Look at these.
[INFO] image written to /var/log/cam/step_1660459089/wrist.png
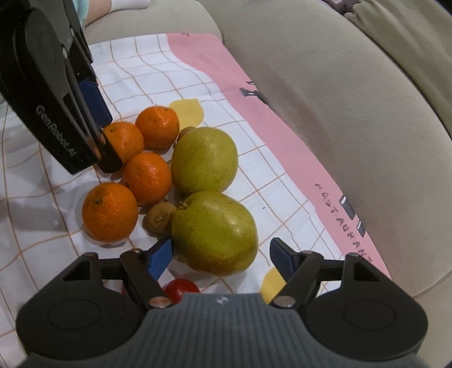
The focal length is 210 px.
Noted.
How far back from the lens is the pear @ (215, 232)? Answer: Around 0.136 metres.
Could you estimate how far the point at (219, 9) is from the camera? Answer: Around 0.415 metres.
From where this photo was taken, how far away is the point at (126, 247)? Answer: Around 0.153 metres.
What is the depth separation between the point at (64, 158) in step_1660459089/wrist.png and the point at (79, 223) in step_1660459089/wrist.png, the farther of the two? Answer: Around 0.057 metres.
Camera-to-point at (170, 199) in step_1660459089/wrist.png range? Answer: Around 0.189 metres.
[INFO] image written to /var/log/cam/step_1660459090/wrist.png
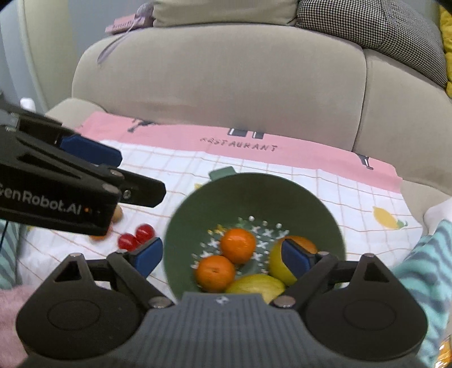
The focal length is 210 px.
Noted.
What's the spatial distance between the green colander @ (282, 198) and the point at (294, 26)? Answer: Around 0.474 metres.
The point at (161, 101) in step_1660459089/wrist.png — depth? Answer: Around 0.249 metres.
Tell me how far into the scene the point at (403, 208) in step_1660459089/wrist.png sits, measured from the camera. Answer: Around 0.284 metres.
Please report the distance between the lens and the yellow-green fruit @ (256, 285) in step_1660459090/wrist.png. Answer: Around 0.198 metres.
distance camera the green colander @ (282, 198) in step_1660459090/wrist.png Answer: Around 0.270 metres.
